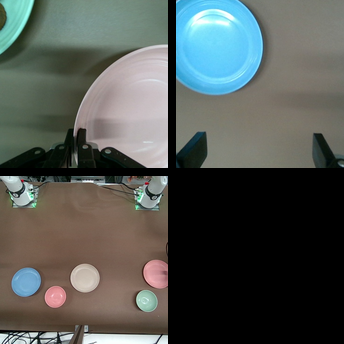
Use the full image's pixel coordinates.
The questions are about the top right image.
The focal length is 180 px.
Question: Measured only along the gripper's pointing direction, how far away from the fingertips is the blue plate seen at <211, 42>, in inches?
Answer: 8.3in

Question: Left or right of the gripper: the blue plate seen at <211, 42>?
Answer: left

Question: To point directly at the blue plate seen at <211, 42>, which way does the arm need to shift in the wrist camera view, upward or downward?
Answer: up

